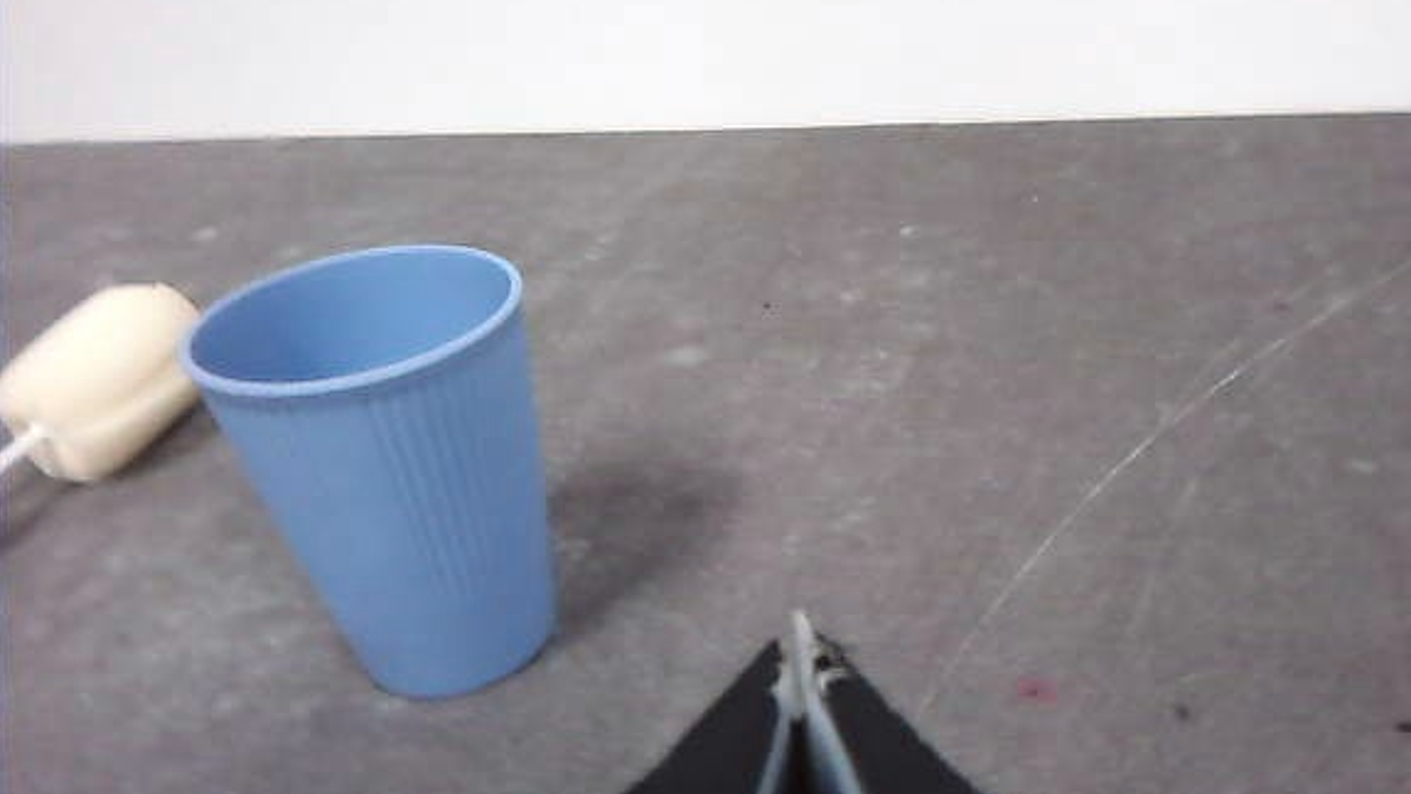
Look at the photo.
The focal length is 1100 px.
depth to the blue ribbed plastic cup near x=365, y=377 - 25.0 cm
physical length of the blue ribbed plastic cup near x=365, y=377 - 12.4 cm
